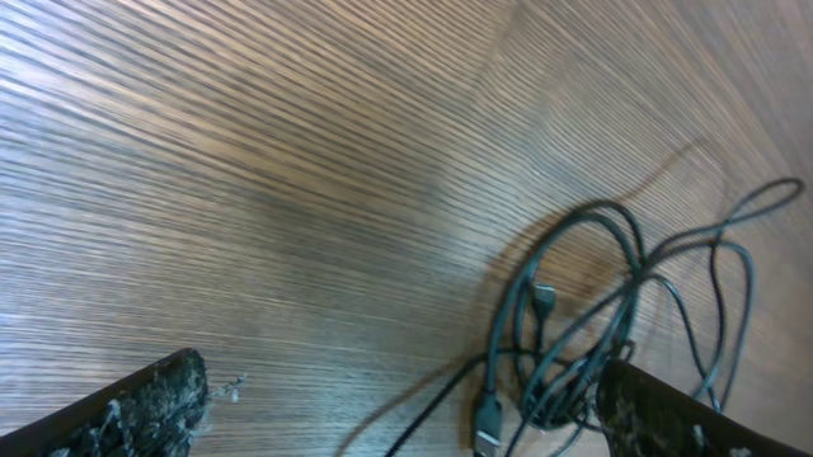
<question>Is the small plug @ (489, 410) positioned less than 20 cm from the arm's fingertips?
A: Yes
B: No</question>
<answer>A</answer>
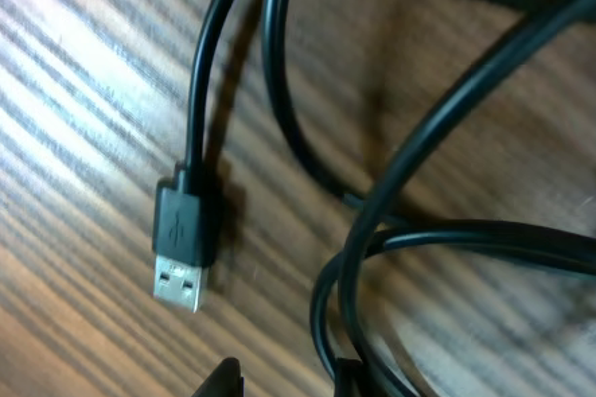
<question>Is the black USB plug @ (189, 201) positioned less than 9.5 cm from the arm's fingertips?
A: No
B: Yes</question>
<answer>B</answer>
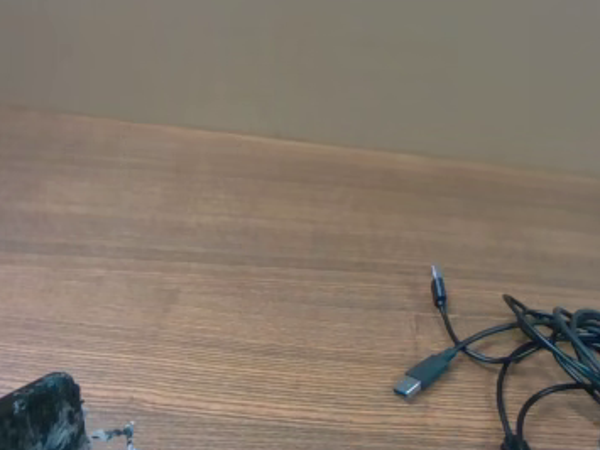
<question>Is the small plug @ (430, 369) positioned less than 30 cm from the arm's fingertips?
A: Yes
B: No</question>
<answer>A</answer>
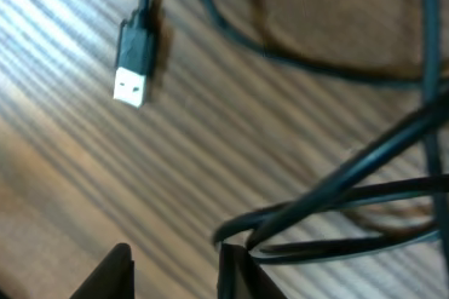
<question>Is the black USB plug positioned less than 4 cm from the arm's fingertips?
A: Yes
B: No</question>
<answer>B</answer>
